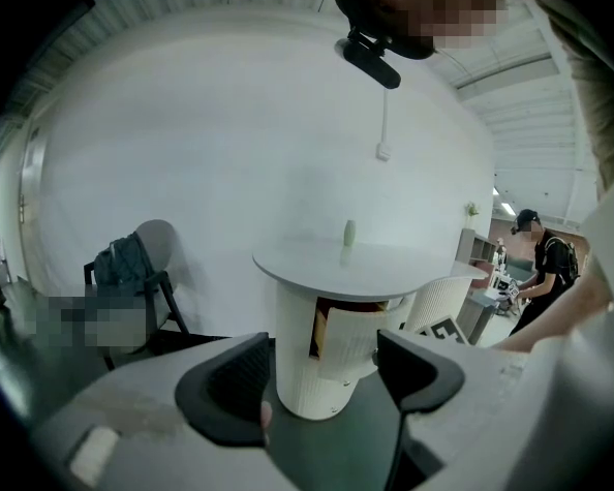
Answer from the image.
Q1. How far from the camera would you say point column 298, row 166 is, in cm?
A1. 74.6 cm.

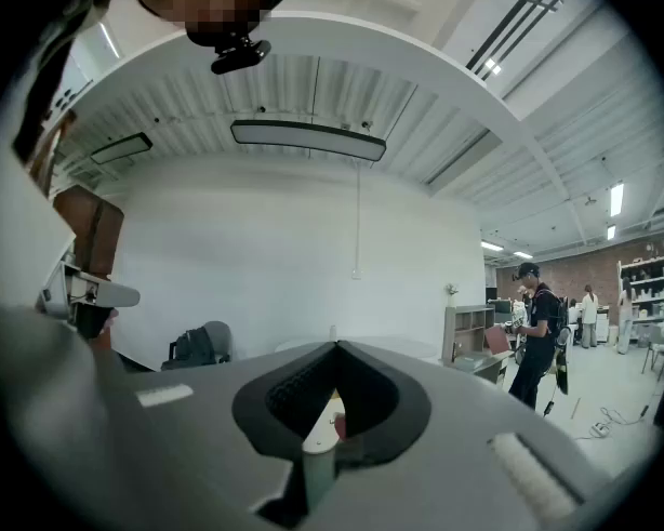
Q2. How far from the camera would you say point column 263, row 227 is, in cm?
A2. 141.7 cm.

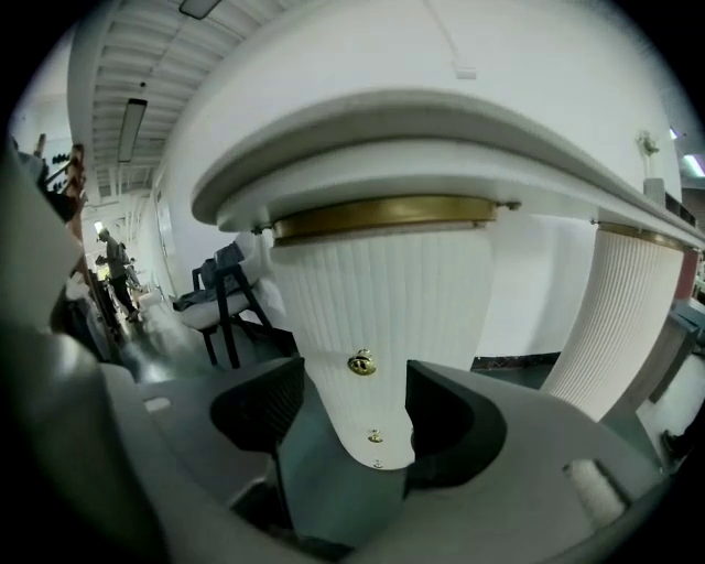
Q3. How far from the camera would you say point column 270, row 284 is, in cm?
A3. 93.4 cm.

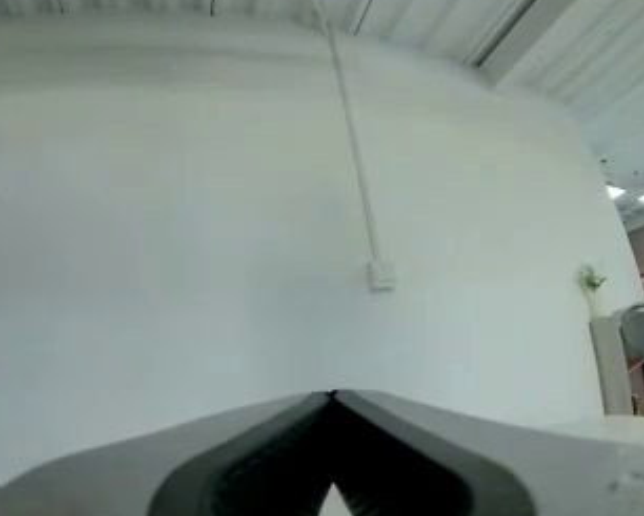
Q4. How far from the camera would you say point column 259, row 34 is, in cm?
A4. 119.8 cm.

